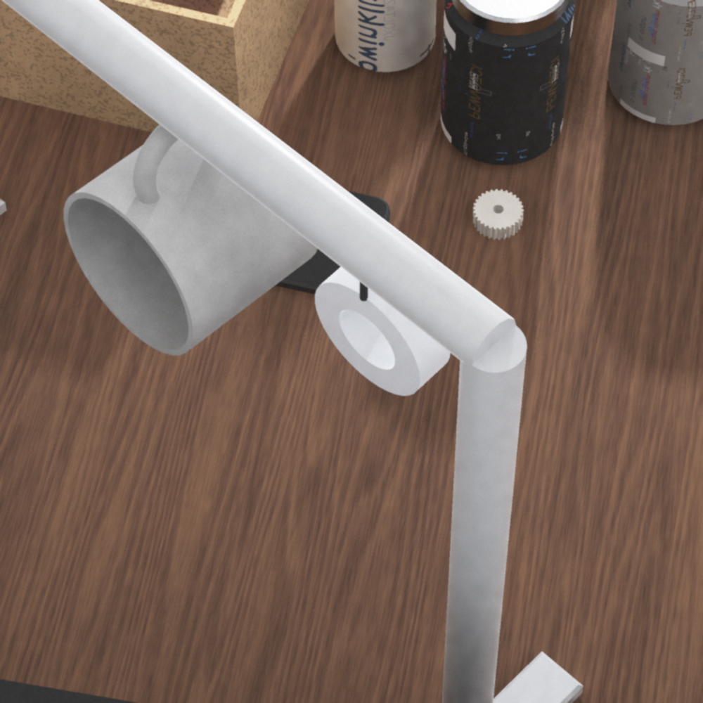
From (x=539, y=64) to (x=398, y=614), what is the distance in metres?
0.342

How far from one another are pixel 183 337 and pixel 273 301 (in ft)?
1.196

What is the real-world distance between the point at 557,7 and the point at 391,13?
136 millimetres

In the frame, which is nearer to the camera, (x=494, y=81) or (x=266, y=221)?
(x=266, y=221)

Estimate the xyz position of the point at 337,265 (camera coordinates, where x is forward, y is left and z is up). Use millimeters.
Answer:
(1418, 9, 52)

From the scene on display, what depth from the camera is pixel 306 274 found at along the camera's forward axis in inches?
55.68

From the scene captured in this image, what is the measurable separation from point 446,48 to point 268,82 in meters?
0.137

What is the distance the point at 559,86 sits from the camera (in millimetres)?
1425

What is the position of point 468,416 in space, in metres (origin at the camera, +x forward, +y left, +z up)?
(0.925, -0.046, -0.026)

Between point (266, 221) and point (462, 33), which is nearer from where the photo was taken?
point (266, 221)

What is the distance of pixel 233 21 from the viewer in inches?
54.31

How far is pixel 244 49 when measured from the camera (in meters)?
1.414

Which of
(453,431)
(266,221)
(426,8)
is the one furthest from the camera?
(426,8)

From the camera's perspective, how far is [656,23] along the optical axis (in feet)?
4.614

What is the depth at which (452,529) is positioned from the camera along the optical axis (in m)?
1.015

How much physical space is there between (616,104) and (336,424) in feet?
0.985

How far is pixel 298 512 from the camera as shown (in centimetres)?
133.2

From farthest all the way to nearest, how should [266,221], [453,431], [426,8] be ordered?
[426,8] → [453,431] → [266,221]

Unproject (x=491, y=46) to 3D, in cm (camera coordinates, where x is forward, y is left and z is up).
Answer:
(137.1, -8.2, 18.0)

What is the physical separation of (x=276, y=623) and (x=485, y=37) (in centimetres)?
36.5

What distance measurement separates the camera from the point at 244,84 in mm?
1435

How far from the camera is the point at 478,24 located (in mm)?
1366

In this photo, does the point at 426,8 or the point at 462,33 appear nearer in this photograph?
the point at 462,33
